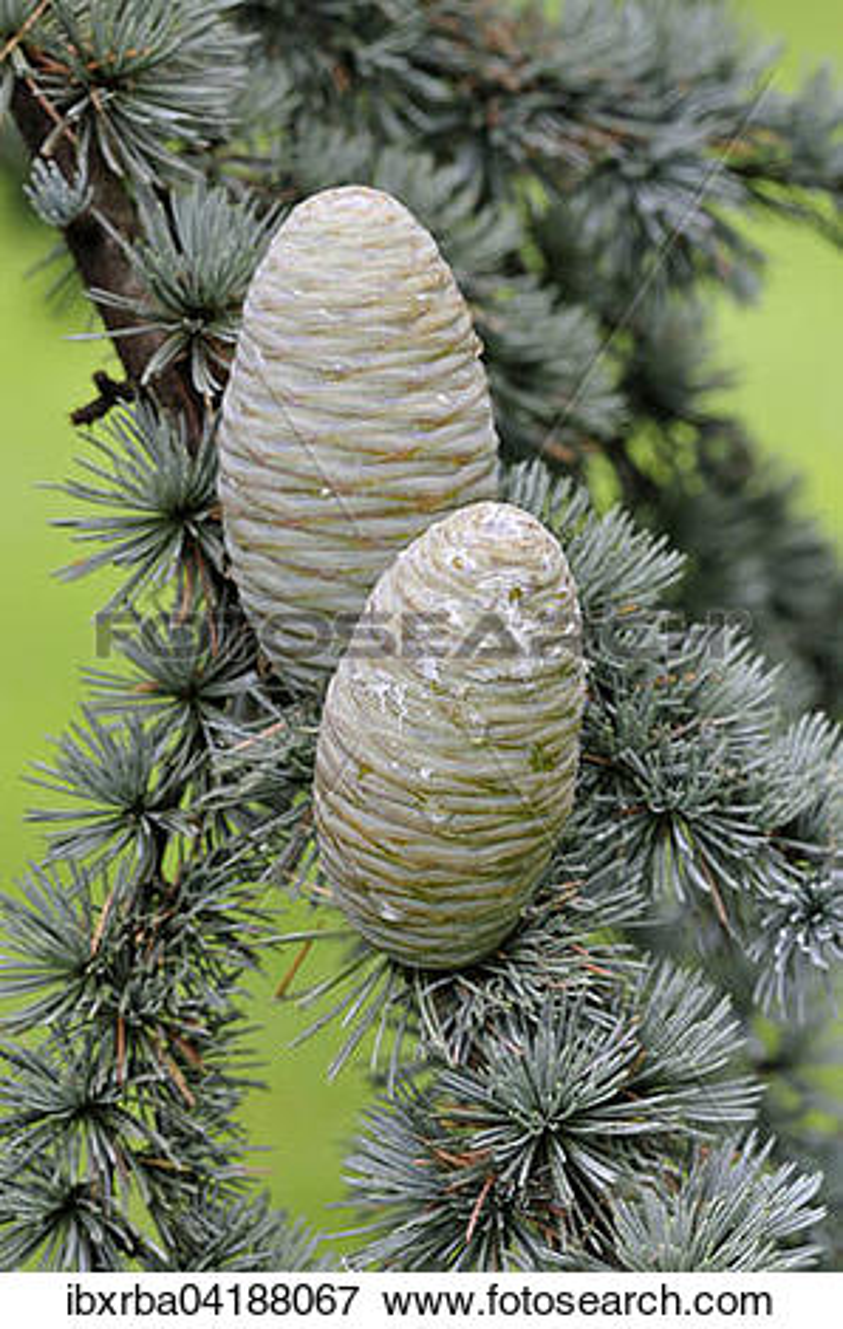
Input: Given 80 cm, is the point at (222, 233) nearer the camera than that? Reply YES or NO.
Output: YES
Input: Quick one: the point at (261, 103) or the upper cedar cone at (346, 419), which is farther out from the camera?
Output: point at (261, 103)
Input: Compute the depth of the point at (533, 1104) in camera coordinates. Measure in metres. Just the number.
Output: 0.394
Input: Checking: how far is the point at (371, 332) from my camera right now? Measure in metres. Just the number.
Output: 0.397
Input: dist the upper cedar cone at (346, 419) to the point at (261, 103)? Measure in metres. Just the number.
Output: 0.133
